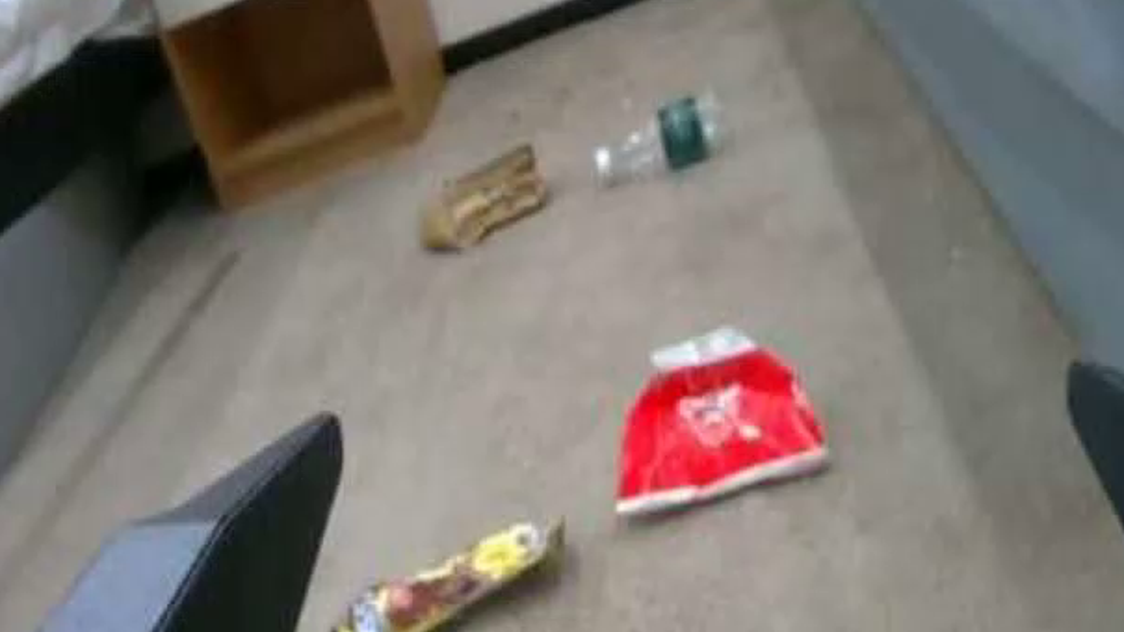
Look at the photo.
Report the longest visible dimension of the red snack bag @ x=725, y=421.
[A] 0.038 m
[B] 0.285 m
[C] 0.074 m
[D] 0.145 m
[D]
Which object has the greater depth, the red snack bag @ x=725, y=421 or the bottle @ x=688, y=129?
[A] the bottle
[B] the red snack bag
[A]
